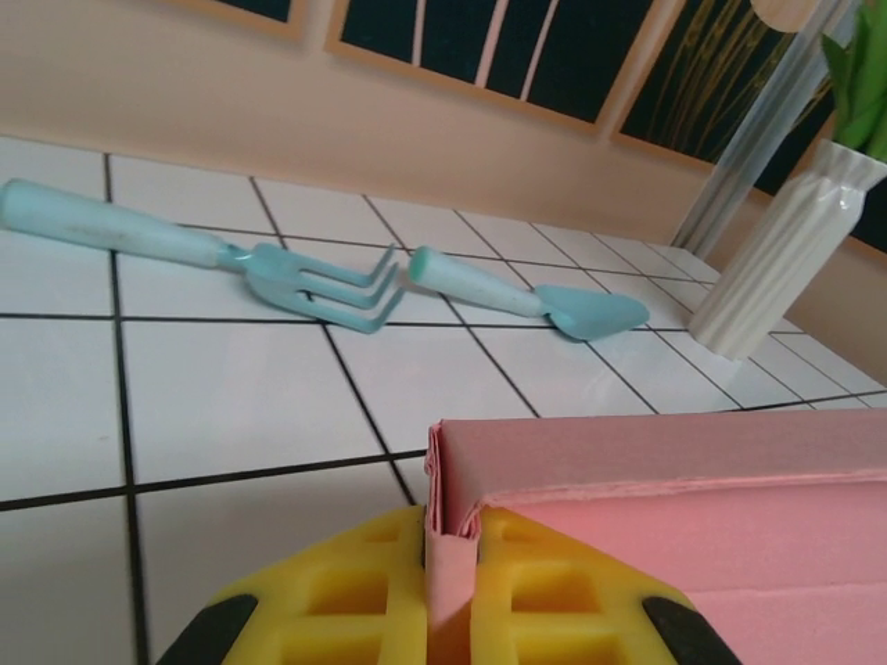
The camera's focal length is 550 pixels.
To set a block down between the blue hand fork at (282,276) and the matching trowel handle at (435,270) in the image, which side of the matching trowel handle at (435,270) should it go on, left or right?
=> Left.
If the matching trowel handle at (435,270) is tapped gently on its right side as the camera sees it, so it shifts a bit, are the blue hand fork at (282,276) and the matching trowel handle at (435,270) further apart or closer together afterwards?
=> Closer together.
